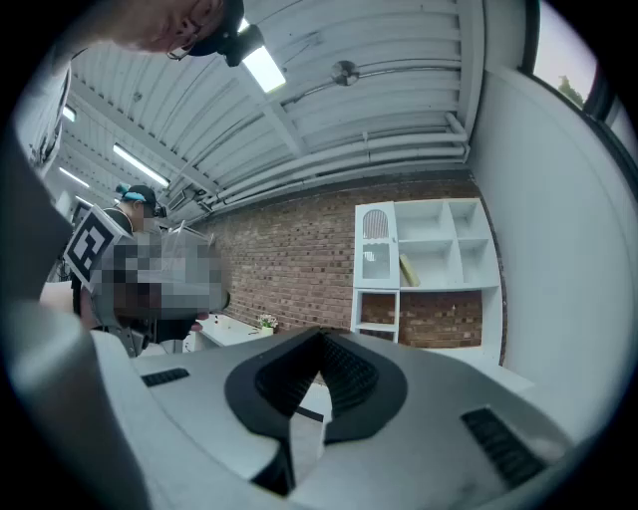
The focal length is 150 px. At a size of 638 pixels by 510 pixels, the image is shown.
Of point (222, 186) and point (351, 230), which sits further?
point (222, 186)

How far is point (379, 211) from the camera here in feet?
3.562

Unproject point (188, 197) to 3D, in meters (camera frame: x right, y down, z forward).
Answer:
(-2.715, -1.159, 2.413)

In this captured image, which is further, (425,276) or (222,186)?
(222,186)

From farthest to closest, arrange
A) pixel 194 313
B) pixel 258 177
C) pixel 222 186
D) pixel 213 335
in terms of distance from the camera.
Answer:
1. pixel 222 186
2. pixel 258 177
3. pixel 213 335
4. pixel 194 313

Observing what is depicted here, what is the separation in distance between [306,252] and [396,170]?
1.378 metres

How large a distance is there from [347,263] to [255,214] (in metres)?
1.644

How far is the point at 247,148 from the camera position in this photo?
1702 millimetres

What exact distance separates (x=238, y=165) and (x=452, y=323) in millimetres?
3219

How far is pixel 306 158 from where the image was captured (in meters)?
1.446

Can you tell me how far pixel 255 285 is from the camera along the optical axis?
69.09 inches

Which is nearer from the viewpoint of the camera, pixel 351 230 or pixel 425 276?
pixel 425 276

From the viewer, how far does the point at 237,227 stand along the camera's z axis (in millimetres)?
2288

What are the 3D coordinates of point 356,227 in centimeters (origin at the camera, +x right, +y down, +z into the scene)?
(27.3, -20.0, 112.2)

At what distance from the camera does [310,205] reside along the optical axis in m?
1.809

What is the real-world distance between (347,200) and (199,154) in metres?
2.386

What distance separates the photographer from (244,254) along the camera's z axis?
6.583 feet

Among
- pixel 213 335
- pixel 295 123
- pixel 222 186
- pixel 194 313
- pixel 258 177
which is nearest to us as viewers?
pixel 194 313

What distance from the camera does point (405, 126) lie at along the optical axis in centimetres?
122.3

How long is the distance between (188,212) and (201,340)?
307.5 centimetres

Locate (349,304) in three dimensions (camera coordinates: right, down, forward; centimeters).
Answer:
(25.5, 44.7, 127.9)

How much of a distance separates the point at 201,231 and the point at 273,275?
2592 millimetres

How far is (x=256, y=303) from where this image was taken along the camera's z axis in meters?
1.668
